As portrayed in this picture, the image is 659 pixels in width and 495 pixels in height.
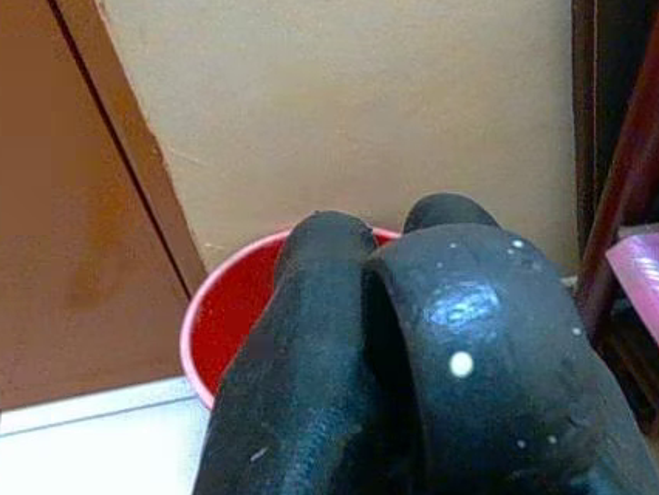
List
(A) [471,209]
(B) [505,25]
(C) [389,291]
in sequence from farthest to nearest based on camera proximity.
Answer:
(B) [505,25] > (A) [471,209] > (C) [389,291]

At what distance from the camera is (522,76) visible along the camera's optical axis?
1.958ft

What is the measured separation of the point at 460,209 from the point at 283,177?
23.22 inches

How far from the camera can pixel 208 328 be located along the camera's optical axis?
68.4 centimetres

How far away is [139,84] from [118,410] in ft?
1.702

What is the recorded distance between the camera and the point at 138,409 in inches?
35.57

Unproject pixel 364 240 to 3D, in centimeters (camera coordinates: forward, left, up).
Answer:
(8.9, -0.5, 0.1)

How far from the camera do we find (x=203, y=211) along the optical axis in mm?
694

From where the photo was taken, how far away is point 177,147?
0.629 meters

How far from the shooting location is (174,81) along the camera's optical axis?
0.574 m

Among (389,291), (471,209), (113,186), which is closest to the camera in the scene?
(389,291)

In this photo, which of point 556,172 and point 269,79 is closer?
point 269,79

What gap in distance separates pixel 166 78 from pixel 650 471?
1.852 ft

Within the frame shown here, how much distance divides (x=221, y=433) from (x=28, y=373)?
921mm

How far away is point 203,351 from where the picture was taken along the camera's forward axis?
66.8 cm

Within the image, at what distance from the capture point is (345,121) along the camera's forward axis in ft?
2.039

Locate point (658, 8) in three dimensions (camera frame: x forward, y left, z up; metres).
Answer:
(0.463, -0.255, 0.185)

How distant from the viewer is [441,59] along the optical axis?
1.897ft

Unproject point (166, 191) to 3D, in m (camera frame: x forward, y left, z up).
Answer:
(0.670, 0.172, 0.061)

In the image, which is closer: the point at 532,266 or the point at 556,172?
the point at 532,266

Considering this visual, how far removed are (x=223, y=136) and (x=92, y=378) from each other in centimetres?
46.1

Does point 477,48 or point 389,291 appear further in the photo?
point 477,48

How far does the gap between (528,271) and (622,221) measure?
23.78 inches
